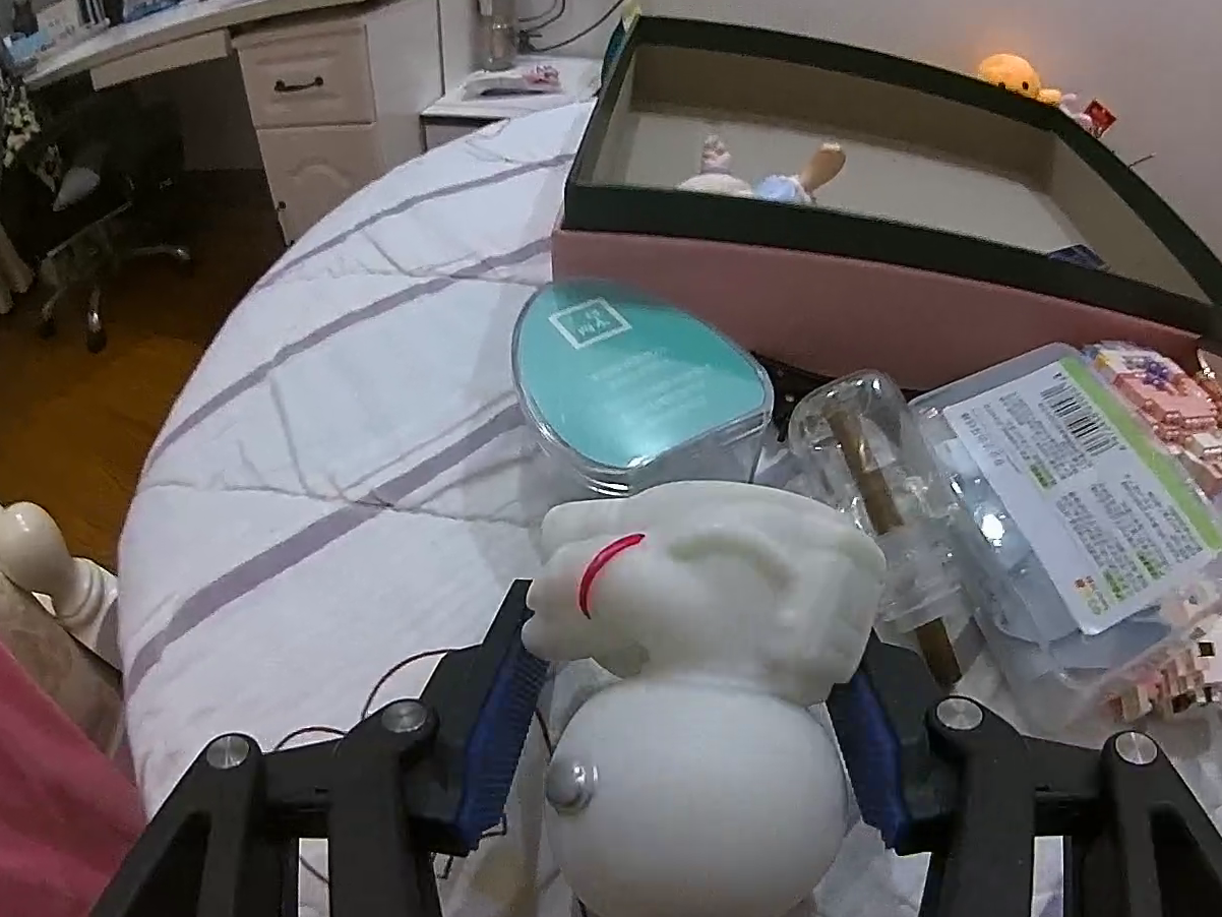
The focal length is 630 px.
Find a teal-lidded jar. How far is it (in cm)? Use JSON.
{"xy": [635, 394], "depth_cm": 13.4}
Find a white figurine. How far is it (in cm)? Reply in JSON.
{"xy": [697, 789], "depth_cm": 6.8}
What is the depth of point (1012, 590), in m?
0.113
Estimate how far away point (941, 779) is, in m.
0.066
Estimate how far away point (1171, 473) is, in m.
0.114
